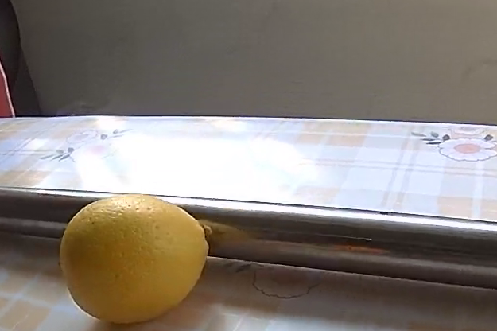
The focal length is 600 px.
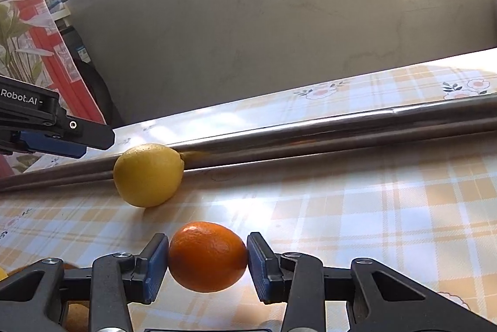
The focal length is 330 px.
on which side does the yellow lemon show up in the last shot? left
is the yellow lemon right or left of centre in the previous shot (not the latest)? left
